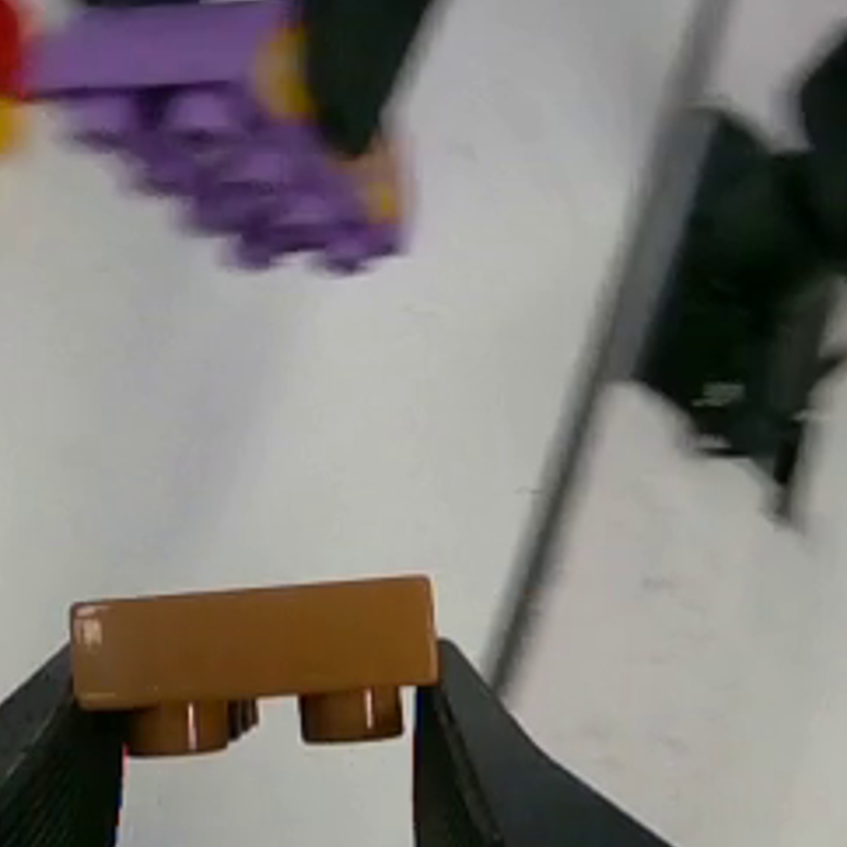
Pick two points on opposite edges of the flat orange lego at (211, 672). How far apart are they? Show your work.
True span ≈ 3.3 cm
Opposite edges: (73, 684), (436, 655)
Span in the image = √((436 − 73)² + (684 − 655)²) = 364 px
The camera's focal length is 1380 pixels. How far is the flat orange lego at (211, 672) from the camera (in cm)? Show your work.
Depth = focal length × true span ÷ span in the image = 1380 × 3.3 ÷ 364 = 12.5 cm
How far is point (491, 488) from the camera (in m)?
0.55
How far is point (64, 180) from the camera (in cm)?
50.7
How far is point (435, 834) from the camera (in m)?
0.12
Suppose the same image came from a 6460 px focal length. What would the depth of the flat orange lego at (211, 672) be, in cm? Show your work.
Depth = focal length × true span ÷ span in the image = 6460 × 3.3 ÷ 364 = 58.6 cm
